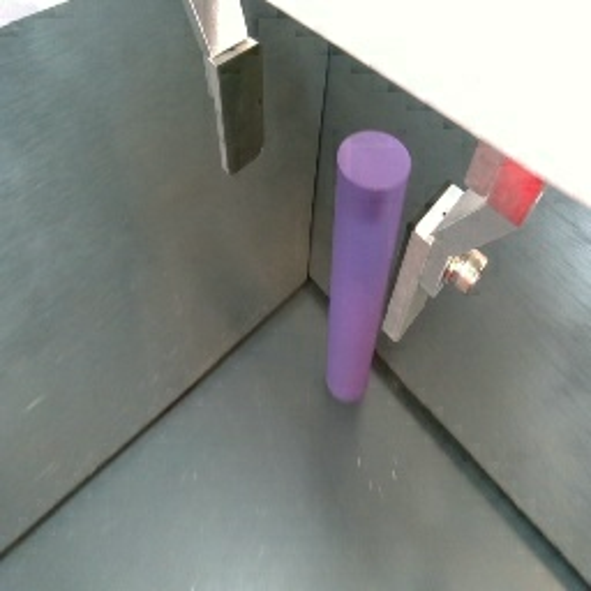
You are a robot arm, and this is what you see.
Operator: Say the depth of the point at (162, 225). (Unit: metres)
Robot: about 0.258 metres
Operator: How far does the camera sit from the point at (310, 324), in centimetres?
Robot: about 30.2 centimetres
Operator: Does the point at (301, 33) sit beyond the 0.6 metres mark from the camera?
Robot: no
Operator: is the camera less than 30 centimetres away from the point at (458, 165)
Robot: yes
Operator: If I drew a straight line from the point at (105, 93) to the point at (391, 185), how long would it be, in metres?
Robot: about 0.199 metres
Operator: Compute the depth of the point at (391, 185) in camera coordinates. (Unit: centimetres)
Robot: about 15.2 centimetres
